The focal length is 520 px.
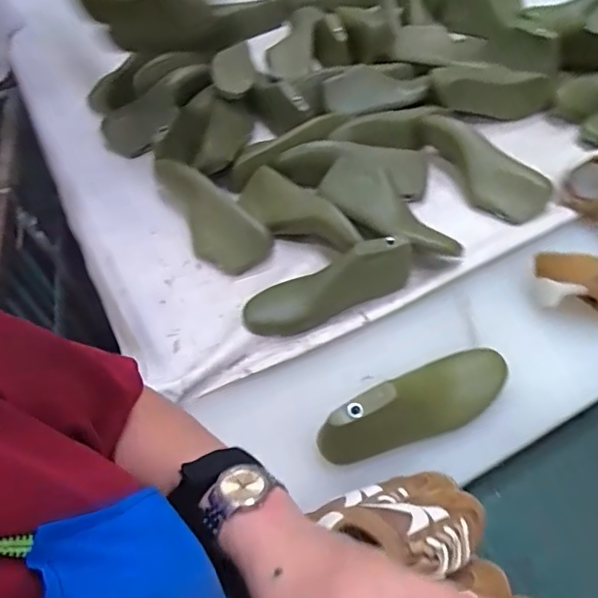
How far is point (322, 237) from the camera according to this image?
767 mm

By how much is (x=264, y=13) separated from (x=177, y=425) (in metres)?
0.99

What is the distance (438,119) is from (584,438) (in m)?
0.54

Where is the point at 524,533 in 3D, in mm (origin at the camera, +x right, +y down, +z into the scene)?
(260, 271, 595)

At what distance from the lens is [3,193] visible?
0.90m

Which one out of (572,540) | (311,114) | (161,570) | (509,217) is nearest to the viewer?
(161,570)

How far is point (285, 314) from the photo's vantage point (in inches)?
26.84

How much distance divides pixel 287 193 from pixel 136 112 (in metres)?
0.30

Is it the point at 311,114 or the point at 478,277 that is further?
the point at 311,114

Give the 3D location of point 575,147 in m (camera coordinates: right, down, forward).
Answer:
(0.480, -0.263, 0.913)

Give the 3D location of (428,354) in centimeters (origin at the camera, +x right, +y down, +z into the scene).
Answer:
(16.5, 7.0, 66.3)

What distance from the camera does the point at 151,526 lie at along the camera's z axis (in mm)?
240

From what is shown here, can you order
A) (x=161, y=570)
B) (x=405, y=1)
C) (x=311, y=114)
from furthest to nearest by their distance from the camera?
(x=405, y=1)
(x=311, y=114)
(x=161, y=570)

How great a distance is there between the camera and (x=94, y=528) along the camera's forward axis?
0.690ft

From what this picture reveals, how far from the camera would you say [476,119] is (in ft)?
3.12

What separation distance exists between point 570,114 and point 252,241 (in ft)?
2.22

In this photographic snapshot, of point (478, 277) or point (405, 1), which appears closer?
point (478, 277)

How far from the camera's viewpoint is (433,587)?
0.25m

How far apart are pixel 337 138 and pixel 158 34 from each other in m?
0.31

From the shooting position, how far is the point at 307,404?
25.27 inches

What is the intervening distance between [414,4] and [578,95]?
409 mm

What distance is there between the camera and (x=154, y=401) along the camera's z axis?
0.38 m

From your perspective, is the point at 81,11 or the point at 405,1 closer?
the point at 81,11
